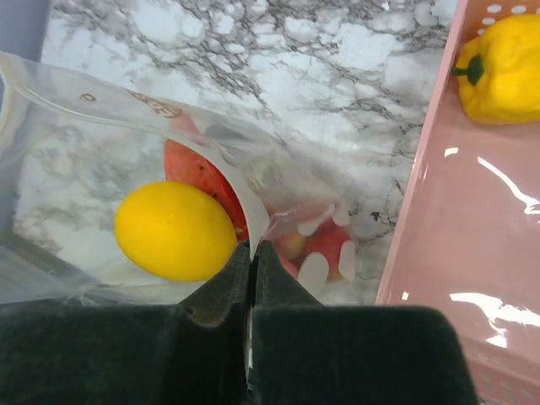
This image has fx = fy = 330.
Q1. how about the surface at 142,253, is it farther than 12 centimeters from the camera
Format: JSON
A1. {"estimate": true}

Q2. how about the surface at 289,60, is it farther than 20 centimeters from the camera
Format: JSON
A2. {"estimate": true}

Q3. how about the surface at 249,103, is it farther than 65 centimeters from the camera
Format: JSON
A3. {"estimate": false}

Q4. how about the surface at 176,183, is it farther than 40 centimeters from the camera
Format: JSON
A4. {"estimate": false}

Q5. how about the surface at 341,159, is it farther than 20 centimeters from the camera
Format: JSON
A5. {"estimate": true}

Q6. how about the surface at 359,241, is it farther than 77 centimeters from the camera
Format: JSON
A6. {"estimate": false}

